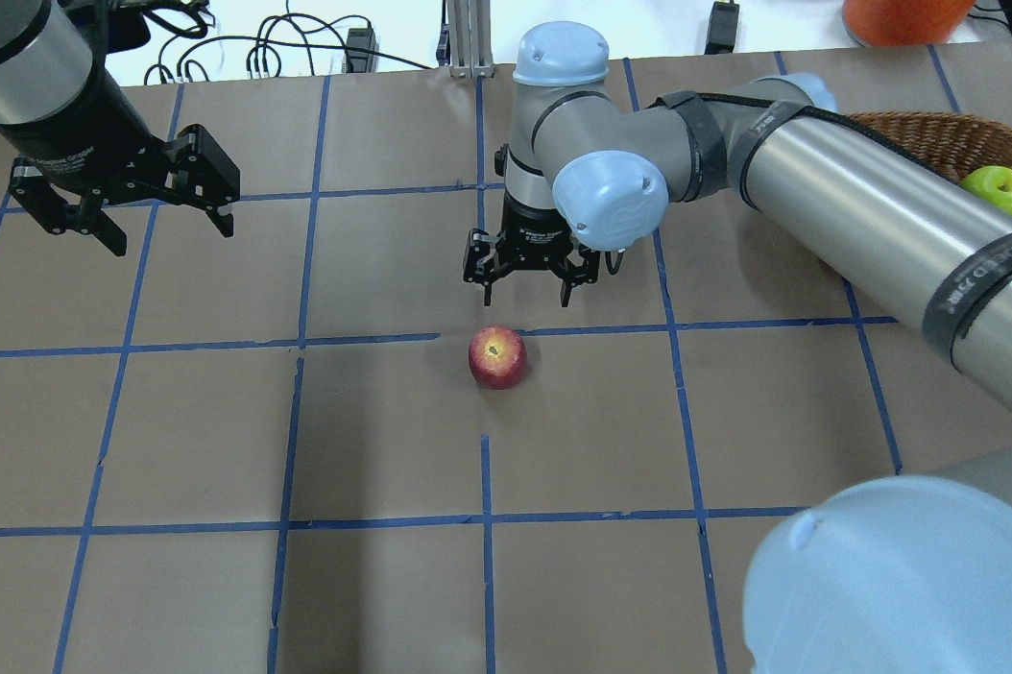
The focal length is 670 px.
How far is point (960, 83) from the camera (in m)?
1.009
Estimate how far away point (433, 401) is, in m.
0.847
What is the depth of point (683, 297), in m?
0.897
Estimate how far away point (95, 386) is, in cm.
88.3
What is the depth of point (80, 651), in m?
0.747
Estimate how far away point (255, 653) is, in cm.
74.0
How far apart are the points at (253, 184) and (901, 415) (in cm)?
92.2
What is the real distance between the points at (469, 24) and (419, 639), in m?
0.828
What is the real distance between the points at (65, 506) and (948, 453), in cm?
106.3
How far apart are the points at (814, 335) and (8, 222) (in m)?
1.151
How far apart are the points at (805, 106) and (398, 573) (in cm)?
61.0
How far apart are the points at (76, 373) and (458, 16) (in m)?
0.724
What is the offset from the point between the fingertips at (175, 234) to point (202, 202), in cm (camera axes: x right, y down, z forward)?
4.2, -1.6, -5.1
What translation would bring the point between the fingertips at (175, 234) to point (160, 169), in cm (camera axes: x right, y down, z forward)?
2.7, -3.2, -8.6
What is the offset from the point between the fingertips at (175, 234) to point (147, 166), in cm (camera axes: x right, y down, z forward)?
2.1, -3.2, -9.2
